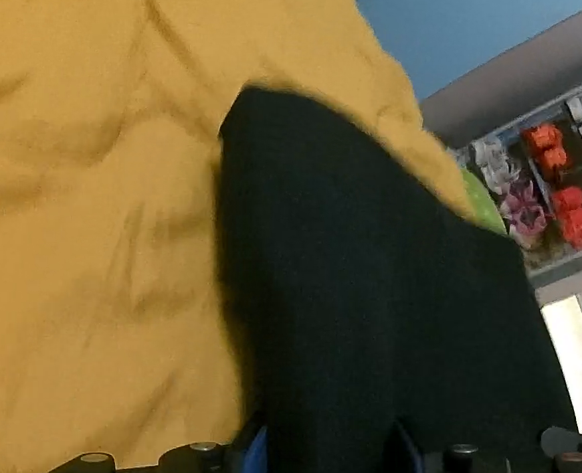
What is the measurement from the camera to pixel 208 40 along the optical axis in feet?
0.804

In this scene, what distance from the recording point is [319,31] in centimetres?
36.0

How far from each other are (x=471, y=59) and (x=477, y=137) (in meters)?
0.500

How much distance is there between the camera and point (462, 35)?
1.294 m

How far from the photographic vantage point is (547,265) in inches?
56.62

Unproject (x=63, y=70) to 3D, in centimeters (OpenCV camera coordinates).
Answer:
(-8.5, -6.4, 16.6)

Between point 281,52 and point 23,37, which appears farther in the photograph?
point 281,52

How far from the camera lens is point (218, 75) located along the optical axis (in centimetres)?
23.8

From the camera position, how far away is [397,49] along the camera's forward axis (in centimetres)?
144.6

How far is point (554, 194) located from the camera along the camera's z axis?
4.593 ft

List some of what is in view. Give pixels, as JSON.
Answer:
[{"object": "yellow bedspread", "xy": [4, 198]}]

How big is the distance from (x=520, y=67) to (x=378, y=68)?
1.131 meters

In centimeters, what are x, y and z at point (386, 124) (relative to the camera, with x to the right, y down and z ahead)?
(6.8, -8.3, 35.6)

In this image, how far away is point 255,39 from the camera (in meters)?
0.283

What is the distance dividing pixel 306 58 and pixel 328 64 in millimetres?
25

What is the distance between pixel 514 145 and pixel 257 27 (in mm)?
1422

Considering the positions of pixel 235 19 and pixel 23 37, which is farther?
pixel 235 19
